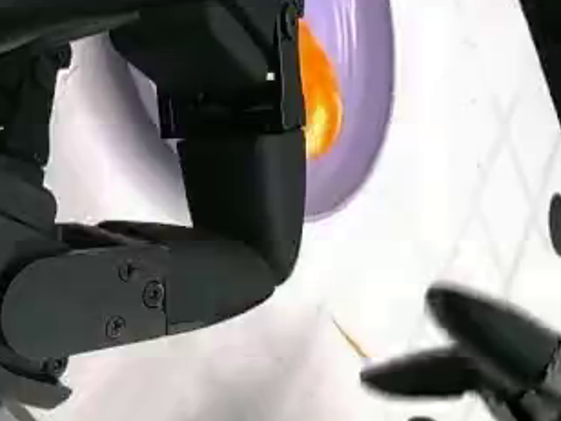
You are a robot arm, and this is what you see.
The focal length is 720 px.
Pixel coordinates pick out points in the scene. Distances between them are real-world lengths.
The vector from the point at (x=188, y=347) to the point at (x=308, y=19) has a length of 18 centimetres.
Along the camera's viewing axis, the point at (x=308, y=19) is 37 centimetres out.
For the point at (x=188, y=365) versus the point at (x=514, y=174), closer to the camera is the point at (x=188, y=365).
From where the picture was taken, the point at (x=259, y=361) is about 35 centimetres away.
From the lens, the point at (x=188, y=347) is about 31 centimetres away.
